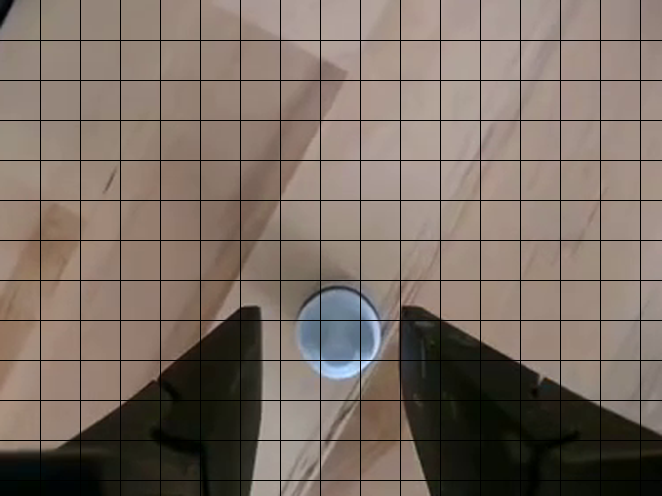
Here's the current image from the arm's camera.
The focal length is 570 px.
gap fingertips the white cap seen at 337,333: 1 cm
